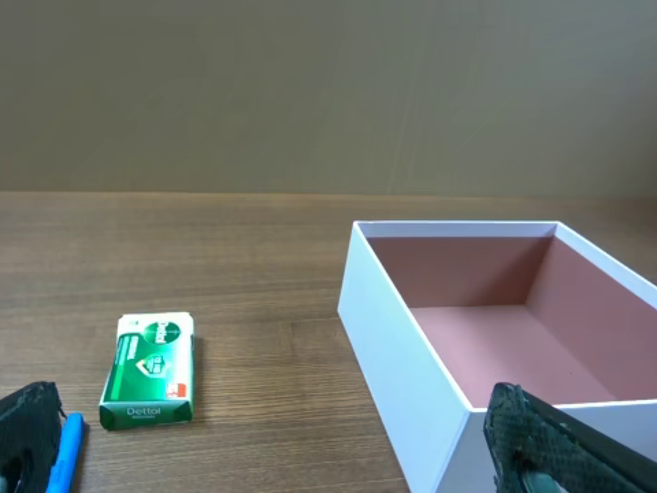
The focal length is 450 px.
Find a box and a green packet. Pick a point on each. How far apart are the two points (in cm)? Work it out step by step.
Box: pixel (483, 303), depth ≈ 42.6 cm
Green packet: pixel (148, 385), depth ≈ 28.5 cm
Offset across the image ≈ 28.4 cm
Depth offset = 42.6 - 28.5 = 14.1 cm
Distance = sqrt(offset across the image^2 + depth offset^2) = sqrt(28.4^2 + 14.1^2) = 31.7 cm
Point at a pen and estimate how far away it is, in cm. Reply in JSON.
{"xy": [73, 430], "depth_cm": 27.1}
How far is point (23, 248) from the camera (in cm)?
46.6
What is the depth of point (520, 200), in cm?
66.9
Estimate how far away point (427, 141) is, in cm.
61.9
